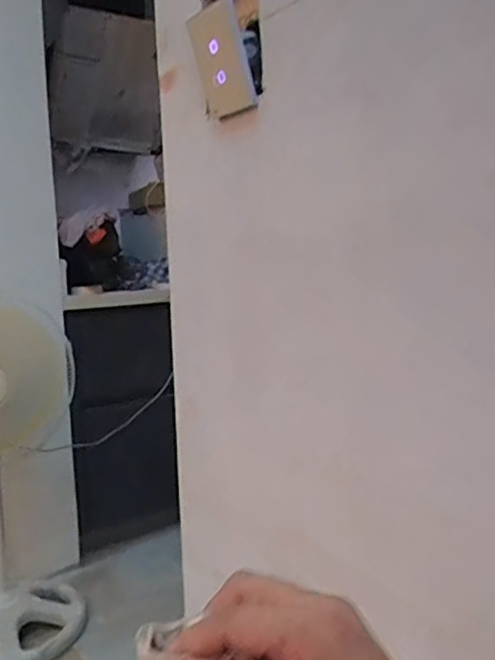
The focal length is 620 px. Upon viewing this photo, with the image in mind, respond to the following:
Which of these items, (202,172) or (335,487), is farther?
(202,172)

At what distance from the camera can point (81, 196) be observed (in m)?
2.341

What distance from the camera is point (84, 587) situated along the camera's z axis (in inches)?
72.54

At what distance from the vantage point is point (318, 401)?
0.670 meters

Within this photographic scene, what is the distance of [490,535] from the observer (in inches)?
19.70

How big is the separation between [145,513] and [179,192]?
56.86 inches

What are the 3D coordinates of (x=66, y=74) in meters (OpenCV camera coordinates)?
(-0.610, -0.862, 2.056)

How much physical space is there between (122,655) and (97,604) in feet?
1.101

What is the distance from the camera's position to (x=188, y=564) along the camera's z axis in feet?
3.085

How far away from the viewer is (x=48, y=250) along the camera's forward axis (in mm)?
1808

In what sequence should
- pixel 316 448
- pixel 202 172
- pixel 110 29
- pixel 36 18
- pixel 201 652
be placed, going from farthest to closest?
pixel 110 29 → pixel 36 18 → pixel 202 172 → pixel 316 448 → pixel 201 652

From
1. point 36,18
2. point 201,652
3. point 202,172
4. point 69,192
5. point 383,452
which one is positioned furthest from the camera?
point 69,192

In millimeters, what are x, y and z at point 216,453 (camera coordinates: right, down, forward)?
(-42, 170, 851)

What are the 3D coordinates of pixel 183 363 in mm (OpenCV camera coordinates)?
(-93, 48, 893)

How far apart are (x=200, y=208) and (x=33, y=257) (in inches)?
44.65

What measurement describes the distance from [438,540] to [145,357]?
61.09 inches

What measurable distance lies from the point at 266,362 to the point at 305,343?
0.260 feet

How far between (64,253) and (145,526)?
0.928 m

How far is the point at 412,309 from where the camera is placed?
1.800ft

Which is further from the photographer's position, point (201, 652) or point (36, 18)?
point (36, 18)

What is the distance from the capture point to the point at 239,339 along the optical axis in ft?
2.520

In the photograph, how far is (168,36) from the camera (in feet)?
2.717

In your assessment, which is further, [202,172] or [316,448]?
[202,172]
